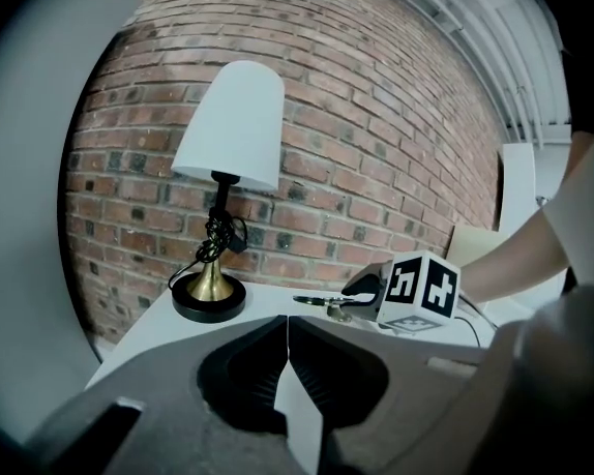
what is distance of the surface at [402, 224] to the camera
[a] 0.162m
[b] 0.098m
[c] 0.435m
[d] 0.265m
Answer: c
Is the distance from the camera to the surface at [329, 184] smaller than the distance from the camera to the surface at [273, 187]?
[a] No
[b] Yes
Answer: a
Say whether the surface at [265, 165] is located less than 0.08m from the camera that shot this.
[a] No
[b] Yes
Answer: a
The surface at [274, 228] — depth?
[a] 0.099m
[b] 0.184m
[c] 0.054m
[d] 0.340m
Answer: d
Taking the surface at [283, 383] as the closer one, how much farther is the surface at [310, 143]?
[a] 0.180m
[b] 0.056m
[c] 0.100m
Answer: a
